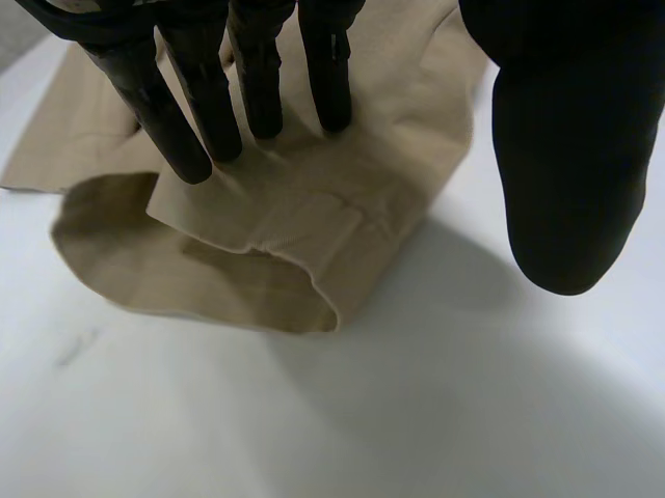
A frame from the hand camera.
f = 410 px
### Camera-to-surface at (x=19, y=194) range? [cm] Leave out the unit.
42.9

### camera to the surface at (x=16, y=64) distance pls
[cm] Leave out the unit.
55.7

### Estimate the distance from the camera to the surface at (x=19, y=131). [cm] Leave out the unit.
49.3

### Where along the depth axis is the surface at (x=15, y=138), counting from the camera? [cm] Leave out the unit.
48.8

### Camera-to-surface at (x=15, y=142) range? [cm] Leave out the unit.
47.9

### Quick one: depth of the surface at (x=43, y=87)? [cm] Leave out the unit.
52.0

